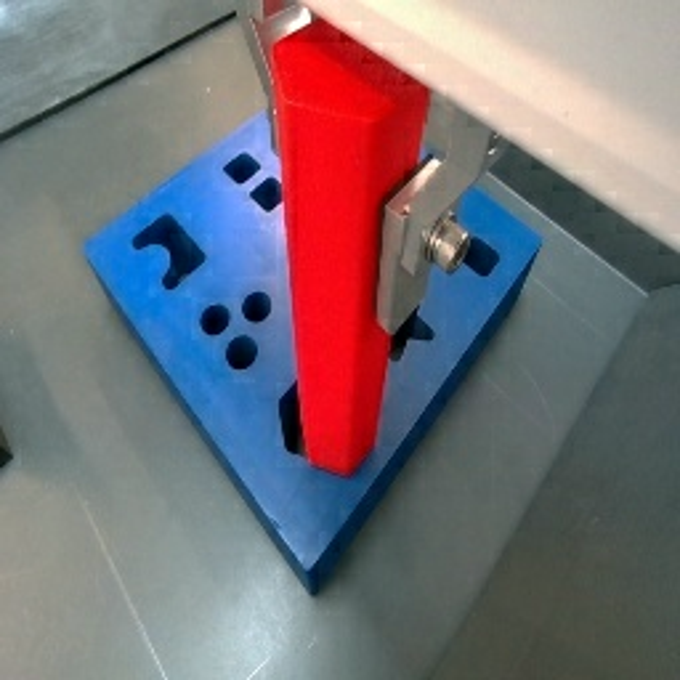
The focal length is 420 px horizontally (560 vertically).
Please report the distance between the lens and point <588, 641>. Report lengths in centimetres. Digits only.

18

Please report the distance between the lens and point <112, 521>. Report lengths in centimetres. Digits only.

25

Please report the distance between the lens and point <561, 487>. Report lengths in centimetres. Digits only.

24

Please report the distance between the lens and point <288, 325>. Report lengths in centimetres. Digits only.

25

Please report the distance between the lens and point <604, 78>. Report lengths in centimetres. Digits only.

6

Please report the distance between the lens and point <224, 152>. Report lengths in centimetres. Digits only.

32

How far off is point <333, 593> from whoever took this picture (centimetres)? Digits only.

23

